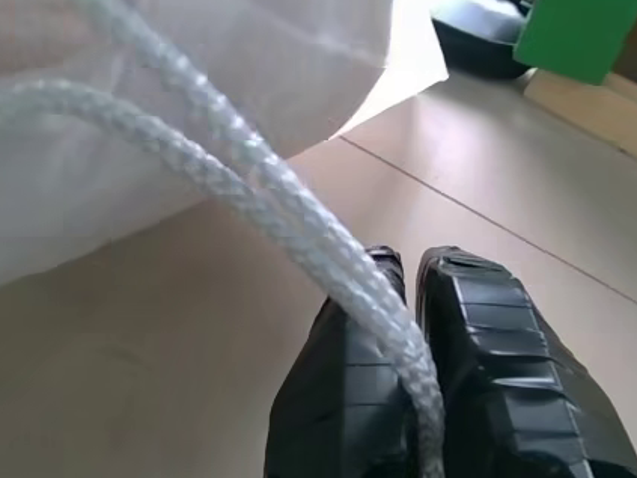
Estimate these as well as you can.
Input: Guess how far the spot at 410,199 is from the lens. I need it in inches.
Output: 8 in
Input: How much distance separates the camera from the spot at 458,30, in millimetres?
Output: 279 mm
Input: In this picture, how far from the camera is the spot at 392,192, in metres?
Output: 0.21 m
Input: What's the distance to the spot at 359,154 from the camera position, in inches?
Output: 9 in
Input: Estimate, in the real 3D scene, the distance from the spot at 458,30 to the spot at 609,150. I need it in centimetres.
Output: 10 cm
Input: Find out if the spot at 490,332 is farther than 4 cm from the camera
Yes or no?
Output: Yes
